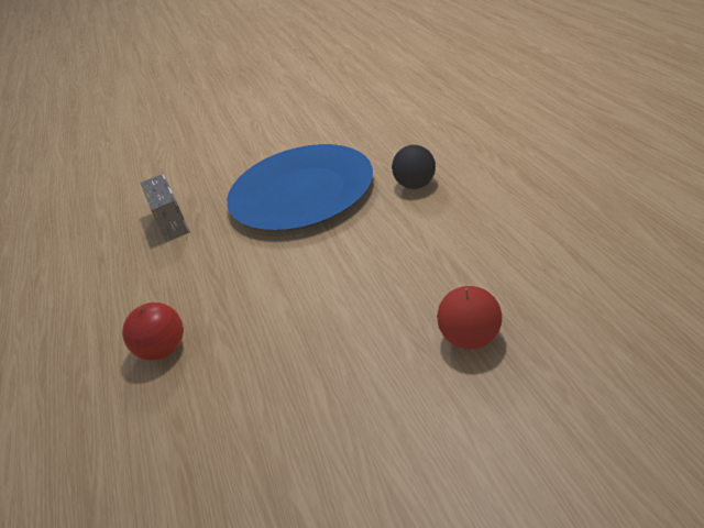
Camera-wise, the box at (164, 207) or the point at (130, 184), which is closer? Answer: the box at (164, 207)
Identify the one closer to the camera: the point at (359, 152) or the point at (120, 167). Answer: the point at (359, 152)
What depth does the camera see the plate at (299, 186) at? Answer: 41.3 inches
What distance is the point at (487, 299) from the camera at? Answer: 27.1 inches
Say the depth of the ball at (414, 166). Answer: 36.9 inches
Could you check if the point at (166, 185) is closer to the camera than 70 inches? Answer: yes
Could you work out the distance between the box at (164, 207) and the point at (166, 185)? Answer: 2.3 inches
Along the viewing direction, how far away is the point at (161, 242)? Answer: 39.7 inches
